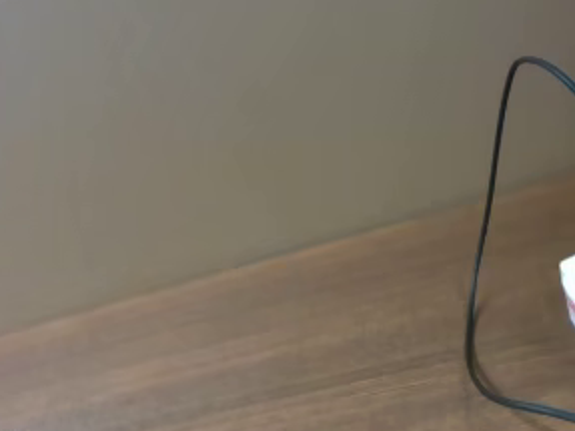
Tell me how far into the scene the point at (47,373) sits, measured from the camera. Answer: About 59.8 cm.
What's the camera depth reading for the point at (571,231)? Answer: I'd estimate 49.0 cm.
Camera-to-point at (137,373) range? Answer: Somewhere near 53.7 cm.
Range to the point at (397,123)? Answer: Depth: 59.1 cm.
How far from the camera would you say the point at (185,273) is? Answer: Around 67.6 cm.
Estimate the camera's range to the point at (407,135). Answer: The point at (407,135) sits about 59.4 cm away.
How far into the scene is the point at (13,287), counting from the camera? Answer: The camera is 70.3 cm from the point at (13,287).
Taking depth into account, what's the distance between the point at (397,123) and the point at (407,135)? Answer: It comes to 1.5 cm.
